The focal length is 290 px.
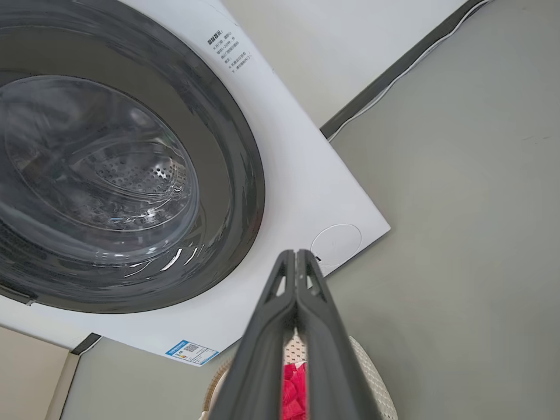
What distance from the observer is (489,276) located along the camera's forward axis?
0.402m

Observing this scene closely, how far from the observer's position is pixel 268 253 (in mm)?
542

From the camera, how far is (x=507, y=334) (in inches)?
13.51

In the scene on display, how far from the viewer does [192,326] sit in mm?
617

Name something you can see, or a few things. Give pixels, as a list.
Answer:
- basket [371,374]

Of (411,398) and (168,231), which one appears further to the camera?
(168,231)

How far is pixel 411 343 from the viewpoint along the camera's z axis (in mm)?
423

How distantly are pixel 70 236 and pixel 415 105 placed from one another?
2.815ft

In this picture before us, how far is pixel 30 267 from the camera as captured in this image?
456 mm

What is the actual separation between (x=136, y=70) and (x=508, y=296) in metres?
0.546

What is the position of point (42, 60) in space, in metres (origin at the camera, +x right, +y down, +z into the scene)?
(-0.243, -0.153, 0.305)

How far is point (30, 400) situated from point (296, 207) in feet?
4.713

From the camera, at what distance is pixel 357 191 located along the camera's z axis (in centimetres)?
50.8

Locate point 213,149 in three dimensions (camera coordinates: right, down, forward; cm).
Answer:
(-8.8, -8.0, 39.1)

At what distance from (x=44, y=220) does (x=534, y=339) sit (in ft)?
2.321

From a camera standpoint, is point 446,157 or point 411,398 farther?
point 446,157

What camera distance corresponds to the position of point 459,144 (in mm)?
604

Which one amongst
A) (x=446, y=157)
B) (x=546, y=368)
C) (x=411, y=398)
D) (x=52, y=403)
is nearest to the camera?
(x=546, y=368)
